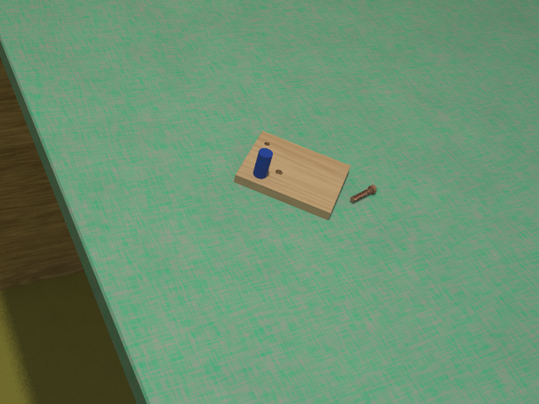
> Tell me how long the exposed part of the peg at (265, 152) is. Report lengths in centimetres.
3 cm
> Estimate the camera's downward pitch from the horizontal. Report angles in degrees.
43°
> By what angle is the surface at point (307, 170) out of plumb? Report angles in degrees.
90°
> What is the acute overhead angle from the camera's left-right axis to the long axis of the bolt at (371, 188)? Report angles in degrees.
41°
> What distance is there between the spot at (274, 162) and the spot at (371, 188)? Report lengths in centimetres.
11 cm
